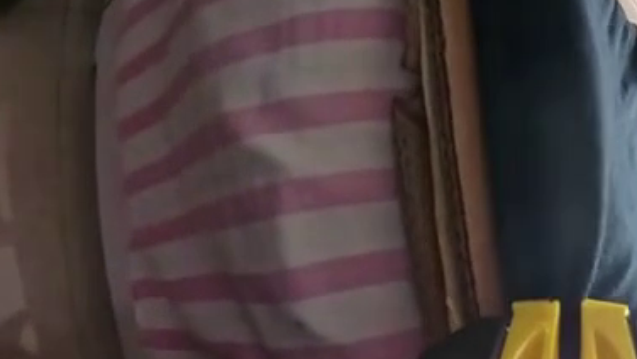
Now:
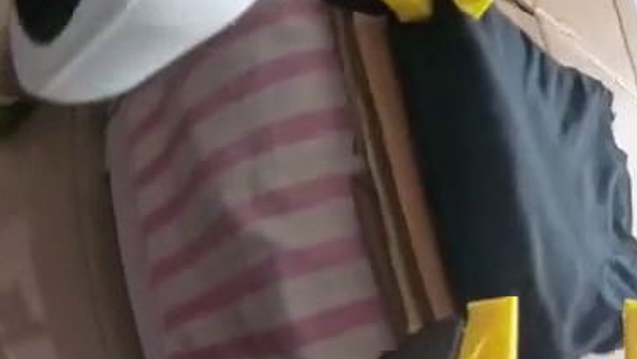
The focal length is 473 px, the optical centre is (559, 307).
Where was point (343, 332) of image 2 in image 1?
[352, 288]
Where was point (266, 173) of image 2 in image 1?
[284, 77]
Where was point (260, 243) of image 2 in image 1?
[261, 162]
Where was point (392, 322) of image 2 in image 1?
[418, 284]
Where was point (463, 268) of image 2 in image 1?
[514, 229]
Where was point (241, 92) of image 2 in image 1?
out of view
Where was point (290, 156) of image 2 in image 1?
[318, 59]
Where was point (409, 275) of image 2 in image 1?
[451, 230]
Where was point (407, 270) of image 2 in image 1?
[450, 224]
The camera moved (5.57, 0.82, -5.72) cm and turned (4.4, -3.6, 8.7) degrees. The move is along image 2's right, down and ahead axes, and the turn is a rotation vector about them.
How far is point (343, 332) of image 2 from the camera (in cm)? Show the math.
Match in image 1: (352, 288)
Lens distortion: too large to triangulate
Depth ≈ 32.4 cm
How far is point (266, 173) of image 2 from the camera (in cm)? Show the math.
Match in image 1: (284, 77)
Lens distortion: too large to triangulate
Depth ≈ 31.0 cm
